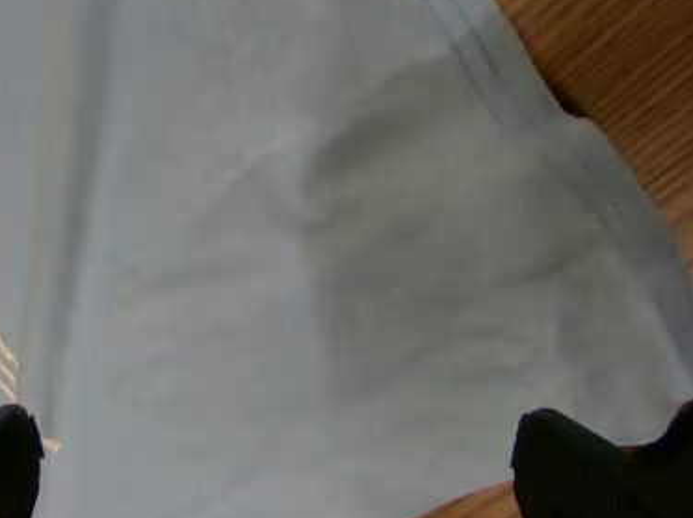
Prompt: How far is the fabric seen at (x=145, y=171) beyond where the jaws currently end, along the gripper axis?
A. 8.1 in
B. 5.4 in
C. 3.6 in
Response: B.

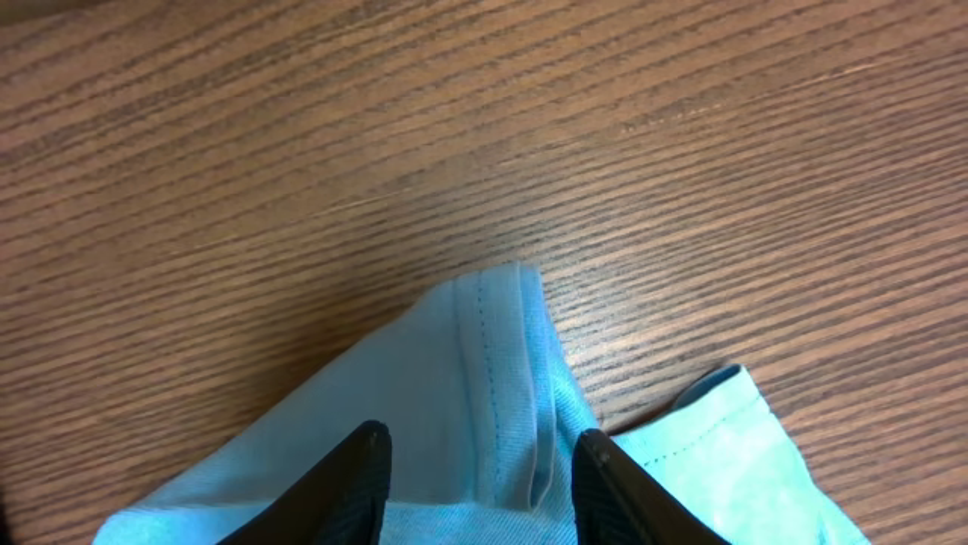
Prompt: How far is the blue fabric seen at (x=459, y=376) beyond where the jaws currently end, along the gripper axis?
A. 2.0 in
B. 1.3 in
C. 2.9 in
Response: B.

